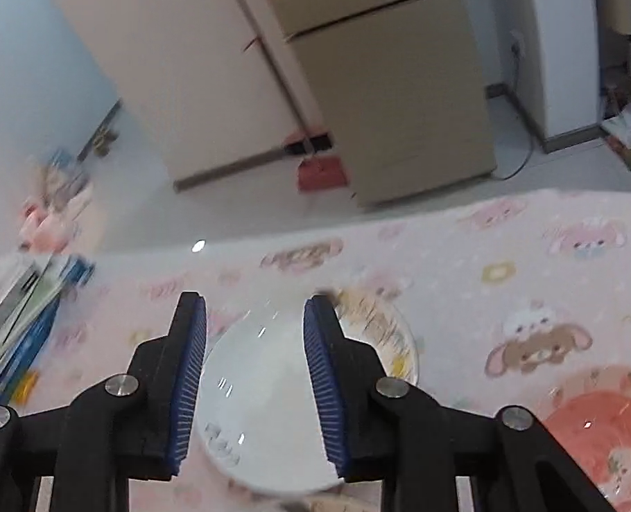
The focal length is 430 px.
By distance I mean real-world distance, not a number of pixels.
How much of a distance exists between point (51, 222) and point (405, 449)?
2.609 metres

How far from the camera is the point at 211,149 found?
1929mm

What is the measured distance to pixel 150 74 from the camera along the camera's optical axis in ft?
5.350

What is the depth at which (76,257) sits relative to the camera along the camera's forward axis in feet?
2.023

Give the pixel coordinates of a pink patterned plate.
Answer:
[610, 434]

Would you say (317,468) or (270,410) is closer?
(317,468)

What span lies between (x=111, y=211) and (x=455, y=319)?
2.287m

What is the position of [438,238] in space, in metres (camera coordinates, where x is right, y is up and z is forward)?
(0.134, 0.016, 0.451)

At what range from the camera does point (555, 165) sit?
4.494 feet

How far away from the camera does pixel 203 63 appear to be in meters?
1.588

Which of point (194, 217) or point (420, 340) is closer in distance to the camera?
point (420, 340)

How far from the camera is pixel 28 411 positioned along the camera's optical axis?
18.08 inches

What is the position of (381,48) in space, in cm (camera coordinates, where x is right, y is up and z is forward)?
(20.0, 56.7, 108.2)

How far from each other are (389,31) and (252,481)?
1107 mm

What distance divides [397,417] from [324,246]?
16.74 inches

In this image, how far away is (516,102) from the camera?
5.230 ft

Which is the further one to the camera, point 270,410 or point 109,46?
point 109,46

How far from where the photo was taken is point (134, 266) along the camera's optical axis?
60.1 centimetres
